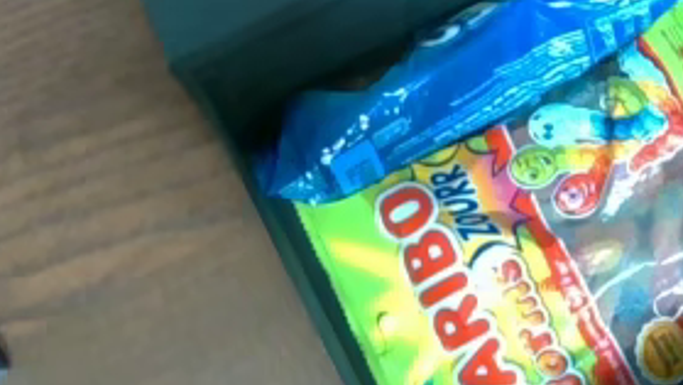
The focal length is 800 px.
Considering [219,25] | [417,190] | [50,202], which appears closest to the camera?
[219,25]

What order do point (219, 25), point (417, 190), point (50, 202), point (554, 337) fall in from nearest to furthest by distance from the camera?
point (219, 25) → point (554, 337) → point (417, 190) → point (50, 202)

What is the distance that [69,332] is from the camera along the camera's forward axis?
324 mm

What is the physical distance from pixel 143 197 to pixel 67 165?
3.5cm

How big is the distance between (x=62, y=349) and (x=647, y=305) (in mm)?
229

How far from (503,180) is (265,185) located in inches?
3.62

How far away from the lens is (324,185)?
11.27 inches

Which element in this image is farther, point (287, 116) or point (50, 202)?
point (50, 202)

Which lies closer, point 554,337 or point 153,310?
point 554,337

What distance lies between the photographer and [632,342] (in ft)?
0.939

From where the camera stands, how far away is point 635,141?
0.297 meters

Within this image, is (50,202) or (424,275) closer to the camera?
(424,275)

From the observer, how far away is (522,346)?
0.289m

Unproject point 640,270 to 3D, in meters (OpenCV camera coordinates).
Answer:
(0.112, 0.029, 0.288)

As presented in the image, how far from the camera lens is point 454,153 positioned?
31.2cm

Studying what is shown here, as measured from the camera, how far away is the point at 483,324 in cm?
29.1

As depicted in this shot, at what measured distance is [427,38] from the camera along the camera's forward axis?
0.290 meters

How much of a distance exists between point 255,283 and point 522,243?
108 mm

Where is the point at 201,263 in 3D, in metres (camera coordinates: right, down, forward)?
(-0.056, 0.029, 0.326)

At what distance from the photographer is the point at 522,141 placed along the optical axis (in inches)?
12.19

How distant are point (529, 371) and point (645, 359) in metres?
0.044

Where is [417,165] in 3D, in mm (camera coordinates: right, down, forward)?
(30, -10, 313)

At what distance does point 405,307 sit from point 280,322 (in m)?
0.053
